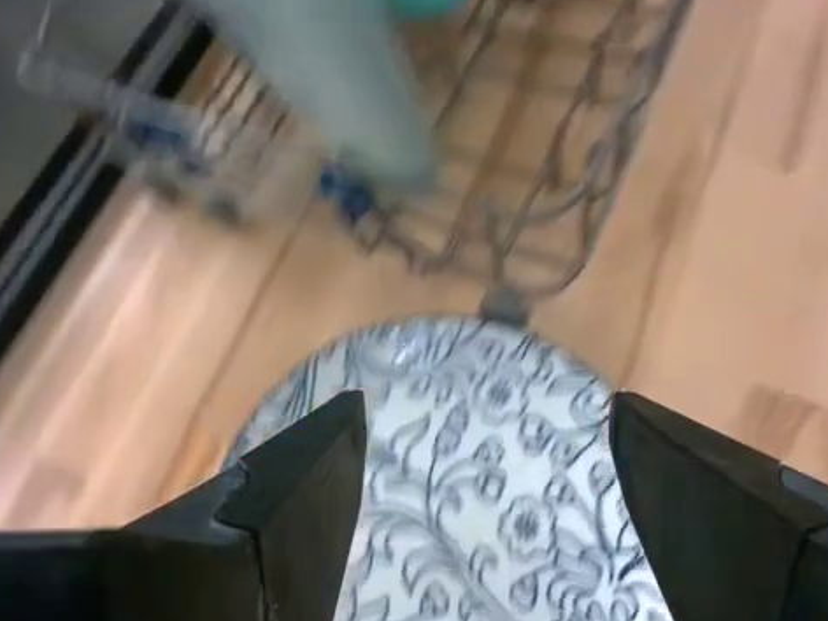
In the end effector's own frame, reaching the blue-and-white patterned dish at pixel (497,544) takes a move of 0.017 m to the right, 0.132 m down and 0.112 m forward.
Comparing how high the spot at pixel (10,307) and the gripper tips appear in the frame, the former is higher.
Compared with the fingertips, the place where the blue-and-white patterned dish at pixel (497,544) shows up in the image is lower.
